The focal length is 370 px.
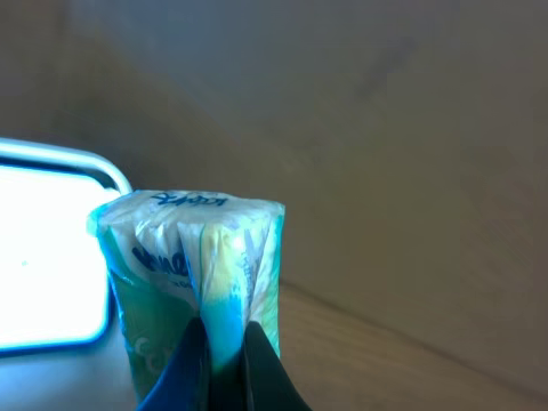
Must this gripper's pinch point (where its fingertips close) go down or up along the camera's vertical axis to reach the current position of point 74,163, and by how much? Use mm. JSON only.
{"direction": "up", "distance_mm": 54}

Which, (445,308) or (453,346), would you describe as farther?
(453,346)

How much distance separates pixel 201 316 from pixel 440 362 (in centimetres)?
37.5

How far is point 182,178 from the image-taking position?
0.835 ft

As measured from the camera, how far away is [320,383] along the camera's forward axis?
0.29 m

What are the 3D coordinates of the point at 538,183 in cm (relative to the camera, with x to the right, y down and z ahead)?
(15.6, -1.3, 23.4)

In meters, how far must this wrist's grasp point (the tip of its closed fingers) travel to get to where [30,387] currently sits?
0.10

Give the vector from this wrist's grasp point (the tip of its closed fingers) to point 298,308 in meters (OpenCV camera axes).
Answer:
(0.030, 0.053, 0.223)

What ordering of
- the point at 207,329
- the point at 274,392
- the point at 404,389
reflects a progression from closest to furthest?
the point at 274,392 → the point at 207,329 → the point at 404,389

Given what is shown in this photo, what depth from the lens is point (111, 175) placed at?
0.18 metres

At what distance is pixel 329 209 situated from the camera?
0.27 meters

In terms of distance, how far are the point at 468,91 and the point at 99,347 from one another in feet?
0.71

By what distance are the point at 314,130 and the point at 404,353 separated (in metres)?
0.25

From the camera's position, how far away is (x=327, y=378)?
29.3 centimetres

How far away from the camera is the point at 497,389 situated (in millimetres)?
413

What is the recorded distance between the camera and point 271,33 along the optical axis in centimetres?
18.1

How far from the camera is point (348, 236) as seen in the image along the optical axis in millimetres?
285

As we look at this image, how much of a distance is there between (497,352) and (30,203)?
1.402 feet

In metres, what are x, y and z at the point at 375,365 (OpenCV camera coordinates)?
(0.087, 0.139, 0.331)

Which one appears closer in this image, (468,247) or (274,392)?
(274,392)

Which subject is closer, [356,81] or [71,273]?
[71,273]

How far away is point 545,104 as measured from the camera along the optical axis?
0.650 feet

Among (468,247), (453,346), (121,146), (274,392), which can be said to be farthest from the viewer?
(453,346)

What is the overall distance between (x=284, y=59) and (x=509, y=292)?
0.27 m

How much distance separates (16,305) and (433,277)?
0.946 ft

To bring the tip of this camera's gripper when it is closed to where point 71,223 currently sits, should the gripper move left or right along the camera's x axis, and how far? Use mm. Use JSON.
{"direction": "left", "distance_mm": 83}

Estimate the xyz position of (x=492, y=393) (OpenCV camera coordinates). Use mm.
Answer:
(225, 195, 405)
